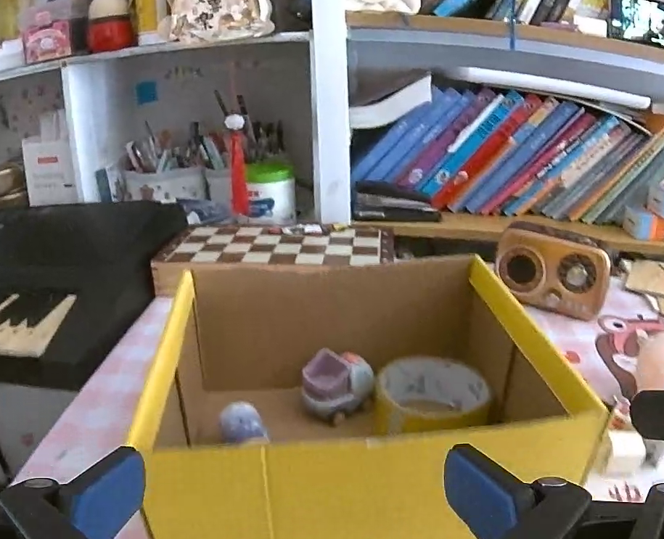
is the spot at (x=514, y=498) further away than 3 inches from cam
Yes.

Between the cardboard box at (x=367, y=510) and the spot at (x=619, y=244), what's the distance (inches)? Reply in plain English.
About 25.8 inches apart.

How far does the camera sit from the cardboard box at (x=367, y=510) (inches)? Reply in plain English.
Depth: 9.8 inches.

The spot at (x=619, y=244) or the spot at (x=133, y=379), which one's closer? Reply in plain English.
The spot at (x=133, y=379), I think.

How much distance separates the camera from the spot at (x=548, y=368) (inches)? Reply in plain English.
The spot at (x=548, y=368) sits about 12.0 inches away.

